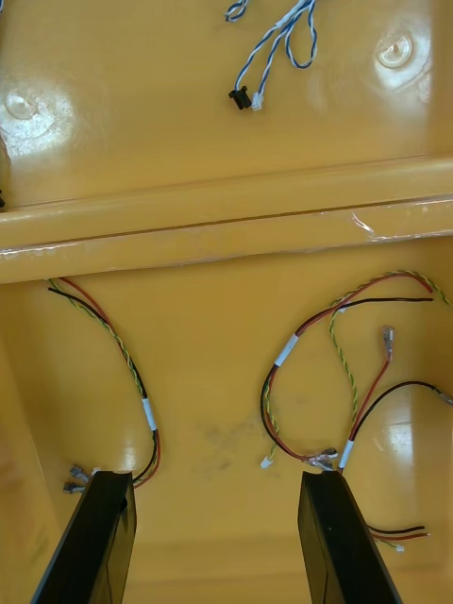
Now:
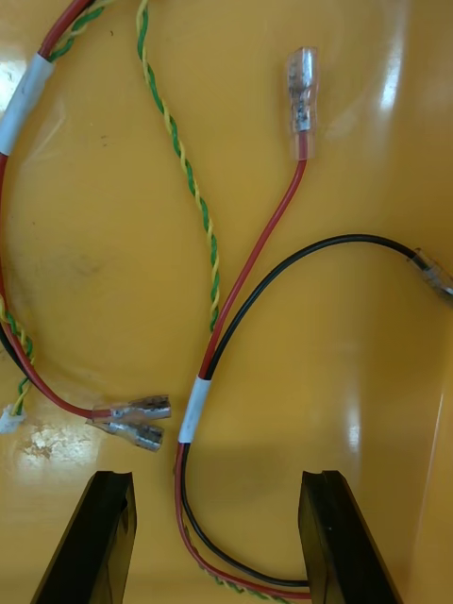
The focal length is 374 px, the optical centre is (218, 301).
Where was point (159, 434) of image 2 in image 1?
[331, 465]
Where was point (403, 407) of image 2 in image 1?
[436, 446]
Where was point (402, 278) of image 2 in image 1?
[430, 396]
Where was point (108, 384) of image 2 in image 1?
[309, 445]
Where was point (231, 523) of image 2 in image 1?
[360, 504]
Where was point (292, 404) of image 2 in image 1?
[387, 448]
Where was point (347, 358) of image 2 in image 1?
[410, 428]
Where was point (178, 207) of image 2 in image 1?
[341, 377]
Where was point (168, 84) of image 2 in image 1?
[339, 338]
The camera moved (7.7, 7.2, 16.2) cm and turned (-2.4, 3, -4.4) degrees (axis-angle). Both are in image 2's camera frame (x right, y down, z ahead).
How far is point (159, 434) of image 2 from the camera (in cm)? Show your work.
Same point in image 1: (331, 465)
Lens distortion: small
With the camera's turn undone = (331, 465) rotated by (2.4, -3, 4.4) degrees = (296, 452)
Parallax in x = 296 - 159 = 137 px
Pixels from centre = 296 - 218 = 78 px
Depth = (focal length * move right - pixels from centre * move ahead) / parallax = (374 * 7.7 - 78 * 16.2) / 137 = (2879.8 - 1263.6) / 137 = 1616.2 / 137 = 11.8 cm
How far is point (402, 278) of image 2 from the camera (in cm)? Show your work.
Same point in image 1: (430, 396)
Lens distortion: small
With the camera's turn undone = (430, 396) rotated by (2.4, -3, 4.4) degrees = (396, 392)
Parallax in y = 392 - 278 = 114 px
Pixels from centre = 392 - 301 = 91 px
Depth = (focal length * move down - pixels from centre * move ahead) / parallax = (374 * 7.2 - 91 * 16.2) / 114 = (2692.8 - 1474.2) / 114 = 1218.6 / 114 = 10.7 cm
